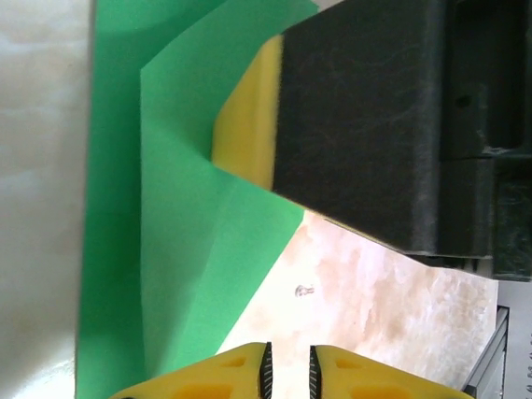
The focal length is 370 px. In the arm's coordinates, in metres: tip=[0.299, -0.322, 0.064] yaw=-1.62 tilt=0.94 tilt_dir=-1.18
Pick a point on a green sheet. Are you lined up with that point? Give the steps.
Green sheet: at (173, 242)
Where the gripper would land if it went straight down: (180, 319)
Offset right in the image ≈ -0.002 m
Offset up in the image ≈ 0.026 m
Image right, in the arm's axes = (cos(yaw), sin(yaw)) = (cos(-1.62), sin(-1.62)) = (-0.049, -0.999)
Image up, in the arm's axes = (-sin(yaw), cos(yaw)) = (0.999, -0.049)
Move = offset right * image right + offset up * image up = -0.002 * (-0.049, -0.999) + 0.026 * (0.999, -0.049) = (0.026, 0.001) m
Target = tip + move = (0.299, -0.322) + (0.026, 0.001) = (0.325, -0.321) m
Distance to move = sqrt(0.026^2 + 0.001^2) = 0.026 m
Lined up (within 0.02 m)? 0.026 >= 0.02, so no
